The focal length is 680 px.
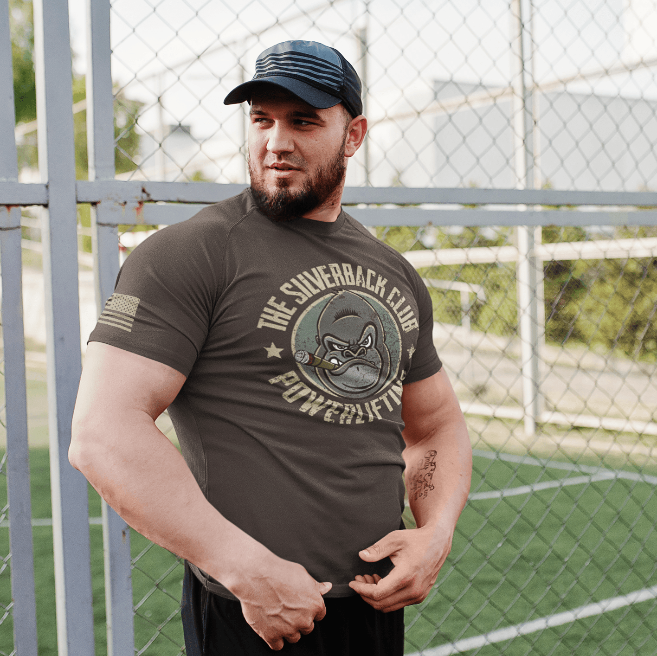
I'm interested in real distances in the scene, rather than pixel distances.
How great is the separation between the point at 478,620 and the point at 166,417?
6.34 meters

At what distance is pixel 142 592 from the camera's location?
390cm

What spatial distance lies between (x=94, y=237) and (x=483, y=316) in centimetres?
740

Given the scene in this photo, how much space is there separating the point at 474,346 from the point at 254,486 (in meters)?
9.20

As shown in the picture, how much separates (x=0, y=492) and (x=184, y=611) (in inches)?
198

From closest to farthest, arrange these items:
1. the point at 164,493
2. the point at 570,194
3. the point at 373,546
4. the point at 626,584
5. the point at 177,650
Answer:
the point at 164,493, the point at 373,546, the point at 570,194, the point at 177,650, the point at 626,584

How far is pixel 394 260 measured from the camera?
172cm

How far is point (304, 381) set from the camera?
1.43 meters

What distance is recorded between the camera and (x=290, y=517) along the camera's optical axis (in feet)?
4.59

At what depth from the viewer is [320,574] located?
4.67ft

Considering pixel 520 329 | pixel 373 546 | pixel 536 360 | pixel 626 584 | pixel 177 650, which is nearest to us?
pixel 373 546

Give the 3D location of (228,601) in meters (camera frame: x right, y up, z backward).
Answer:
(-0.21, -0.57, -1.42)

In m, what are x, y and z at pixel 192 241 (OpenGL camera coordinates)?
(-0.27, 0.17, -1.35)

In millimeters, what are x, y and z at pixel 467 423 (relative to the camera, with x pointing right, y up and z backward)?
(1814, -1241, -8859)

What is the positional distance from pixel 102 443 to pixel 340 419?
0.50m

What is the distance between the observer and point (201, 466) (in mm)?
1393

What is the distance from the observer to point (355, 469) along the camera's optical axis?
149cm

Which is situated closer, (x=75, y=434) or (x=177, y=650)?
(x=75, y=434)

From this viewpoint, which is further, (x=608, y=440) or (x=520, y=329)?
(x=608, y=440)

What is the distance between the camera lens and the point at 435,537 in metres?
1.59

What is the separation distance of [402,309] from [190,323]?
0.57 m

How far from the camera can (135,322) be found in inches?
49.3

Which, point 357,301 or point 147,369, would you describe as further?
point 357,301
